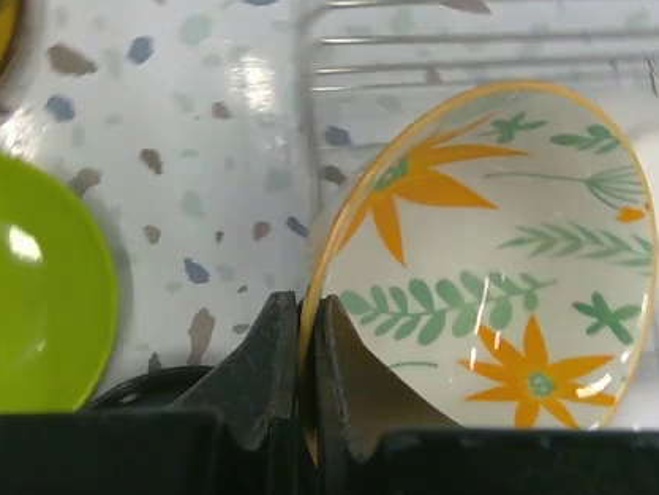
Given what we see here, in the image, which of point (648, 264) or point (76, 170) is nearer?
point (648, 264)

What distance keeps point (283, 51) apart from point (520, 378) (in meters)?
0.228

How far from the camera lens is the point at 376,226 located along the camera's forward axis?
0.539 ft

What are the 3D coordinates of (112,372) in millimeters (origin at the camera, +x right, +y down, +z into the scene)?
(-108, 62, 308)

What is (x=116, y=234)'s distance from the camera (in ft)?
1.028

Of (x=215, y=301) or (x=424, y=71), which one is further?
(x=424, y=71)

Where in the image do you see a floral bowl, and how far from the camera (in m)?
(489,264), 0.181 m

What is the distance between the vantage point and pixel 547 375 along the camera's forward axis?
180 mm

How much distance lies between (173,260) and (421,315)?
17.8 centimetres

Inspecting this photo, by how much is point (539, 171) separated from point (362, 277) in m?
0.057

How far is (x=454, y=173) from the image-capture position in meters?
0.169

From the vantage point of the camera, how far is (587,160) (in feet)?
0.547

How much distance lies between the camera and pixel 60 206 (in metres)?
0.297

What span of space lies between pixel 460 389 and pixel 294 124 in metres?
0.198

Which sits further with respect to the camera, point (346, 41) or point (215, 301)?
point (346, 41)

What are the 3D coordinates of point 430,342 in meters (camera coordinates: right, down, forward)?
(0.028, 0.026, 0.175)

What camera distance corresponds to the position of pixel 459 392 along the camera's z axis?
0.579ft

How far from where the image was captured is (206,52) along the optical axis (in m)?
0.329
